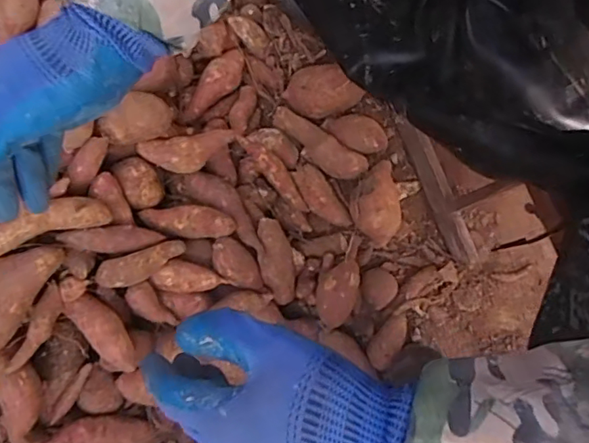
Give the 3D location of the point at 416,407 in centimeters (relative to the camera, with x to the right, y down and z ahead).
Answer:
(5.6, 8.5, 24.0)

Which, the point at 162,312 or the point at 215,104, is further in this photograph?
the point at 215,104

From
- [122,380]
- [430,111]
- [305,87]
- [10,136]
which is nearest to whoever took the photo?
[10,136]

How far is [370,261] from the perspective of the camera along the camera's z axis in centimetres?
75.5

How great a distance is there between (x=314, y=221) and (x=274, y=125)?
0.157 metres

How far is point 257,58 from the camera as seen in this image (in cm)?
79.6

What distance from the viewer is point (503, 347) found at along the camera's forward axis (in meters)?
0.753

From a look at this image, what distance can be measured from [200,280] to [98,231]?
13.2 cm

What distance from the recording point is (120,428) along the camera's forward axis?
1.915 ft

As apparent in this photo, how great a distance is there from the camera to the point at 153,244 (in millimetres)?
619

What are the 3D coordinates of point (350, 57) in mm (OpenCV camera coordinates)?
(57, -166, 519)

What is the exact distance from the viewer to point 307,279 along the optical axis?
2.417ft

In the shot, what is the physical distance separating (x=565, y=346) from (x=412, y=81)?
293 mm

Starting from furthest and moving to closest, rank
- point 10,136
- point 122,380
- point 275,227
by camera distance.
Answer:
point 275,227 → point 122,380 → point 10,136

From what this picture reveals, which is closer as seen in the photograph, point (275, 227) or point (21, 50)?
point (21, 50)

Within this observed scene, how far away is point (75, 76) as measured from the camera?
29.9cm

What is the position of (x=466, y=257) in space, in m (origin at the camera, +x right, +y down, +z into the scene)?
(0.249, 0.053, 0.753)

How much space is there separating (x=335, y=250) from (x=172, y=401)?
48.4 centimetres

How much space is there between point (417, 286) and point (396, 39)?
14.61 inches

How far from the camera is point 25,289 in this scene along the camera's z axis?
0.523 meters

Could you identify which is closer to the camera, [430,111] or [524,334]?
[430,111]

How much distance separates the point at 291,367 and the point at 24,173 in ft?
0.797

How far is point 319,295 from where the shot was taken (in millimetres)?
697
